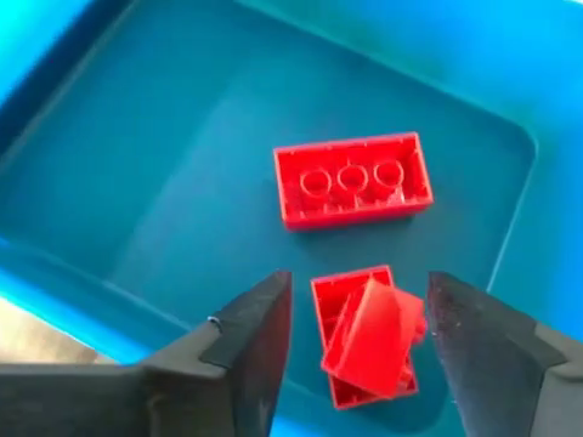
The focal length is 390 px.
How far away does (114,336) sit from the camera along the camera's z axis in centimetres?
12.4

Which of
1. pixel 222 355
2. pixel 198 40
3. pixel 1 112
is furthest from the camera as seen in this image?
pixel 198 40

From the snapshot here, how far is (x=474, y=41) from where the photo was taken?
179 millimetres

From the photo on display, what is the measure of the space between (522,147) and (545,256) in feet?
0.243

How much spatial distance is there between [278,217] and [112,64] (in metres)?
0.124

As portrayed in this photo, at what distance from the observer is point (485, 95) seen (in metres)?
0.199

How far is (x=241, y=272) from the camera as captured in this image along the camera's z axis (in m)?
0.184

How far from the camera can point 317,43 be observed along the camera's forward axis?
221mm

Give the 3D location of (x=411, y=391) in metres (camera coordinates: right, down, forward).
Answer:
(0.045, 0.064, 0.141)

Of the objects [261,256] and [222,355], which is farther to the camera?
[261,256]

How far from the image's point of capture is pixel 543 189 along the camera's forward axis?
0.591 feet

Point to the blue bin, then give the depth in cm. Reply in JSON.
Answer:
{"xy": [97, 193], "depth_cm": 19.8}

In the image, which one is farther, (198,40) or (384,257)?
(198,40)

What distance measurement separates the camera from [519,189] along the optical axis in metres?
0.190

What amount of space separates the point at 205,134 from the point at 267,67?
0.051 meters

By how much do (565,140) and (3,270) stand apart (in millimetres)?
236

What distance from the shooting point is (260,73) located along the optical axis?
21.6cm

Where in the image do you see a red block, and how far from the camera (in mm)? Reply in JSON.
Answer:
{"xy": [372, 330], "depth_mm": 125}

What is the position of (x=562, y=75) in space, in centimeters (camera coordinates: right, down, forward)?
(12.3, -6.5, 16.6)
